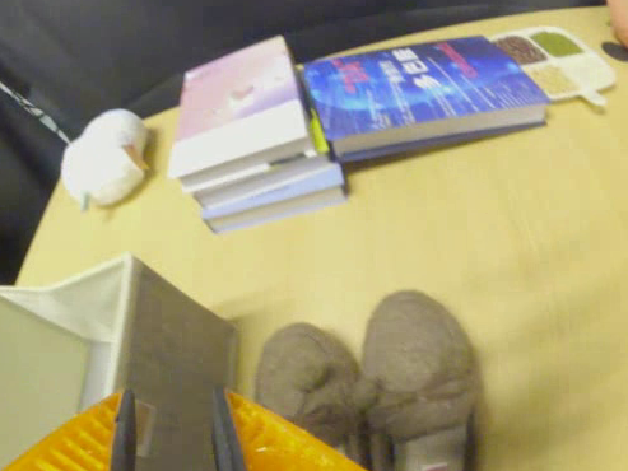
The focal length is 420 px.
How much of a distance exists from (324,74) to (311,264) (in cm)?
27.1

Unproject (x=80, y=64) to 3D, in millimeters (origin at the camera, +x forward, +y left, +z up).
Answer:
(703, 455, 422)

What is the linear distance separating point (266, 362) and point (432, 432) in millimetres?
136

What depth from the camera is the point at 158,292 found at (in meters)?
0.280

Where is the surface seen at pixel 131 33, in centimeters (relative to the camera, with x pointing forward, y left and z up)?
(66.5, 31.8, 45.7)

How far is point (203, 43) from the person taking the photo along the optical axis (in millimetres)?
714

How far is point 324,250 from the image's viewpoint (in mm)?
419

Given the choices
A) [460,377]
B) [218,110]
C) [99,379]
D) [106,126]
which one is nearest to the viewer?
[460,377]

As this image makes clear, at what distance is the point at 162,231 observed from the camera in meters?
0.520

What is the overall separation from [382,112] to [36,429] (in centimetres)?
51.2

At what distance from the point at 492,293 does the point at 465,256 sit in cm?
4.7

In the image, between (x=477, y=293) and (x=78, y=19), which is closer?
(x=477, y=293)

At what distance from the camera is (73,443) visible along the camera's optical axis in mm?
85

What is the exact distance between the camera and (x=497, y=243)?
35.6 cm

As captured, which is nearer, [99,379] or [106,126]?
[99,379]

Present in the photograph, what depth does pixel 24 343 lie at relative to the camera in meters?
0.320

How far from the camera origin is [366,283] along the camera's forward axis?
0.383 metres

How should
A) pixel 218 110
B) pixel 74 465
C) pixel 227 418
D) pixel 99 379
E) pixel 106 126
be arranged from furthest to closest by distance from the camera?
pixel 106 126 > pixel 218 110 > pixel 99 379 > pixel 227 418 > pixel 74 465

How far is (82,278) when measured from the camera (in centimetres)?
27.0

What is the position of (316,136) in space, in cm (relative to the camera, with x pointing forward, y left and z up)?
(42.1, -0.7, 11.5)

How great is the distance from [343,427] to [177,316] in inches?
6.07

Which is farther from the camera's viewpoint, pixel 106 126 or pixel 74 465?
pixel 106 126

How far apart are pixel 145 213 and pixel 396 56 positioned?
0.424m
